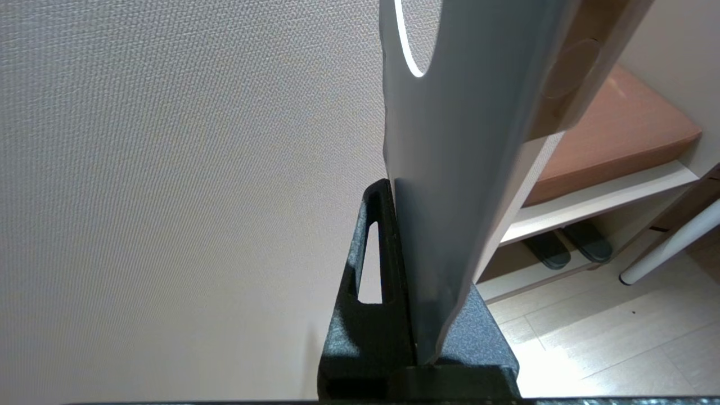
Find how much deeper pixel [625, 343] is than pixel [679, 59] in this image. about 23.1 centimeters
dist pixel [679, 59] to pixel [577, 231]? about 50.3 centimeters
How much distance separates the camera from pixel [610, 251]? about 106.9 centimeters
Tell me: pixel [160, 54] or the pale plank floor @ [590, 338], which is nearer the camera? pixel [160, 54]
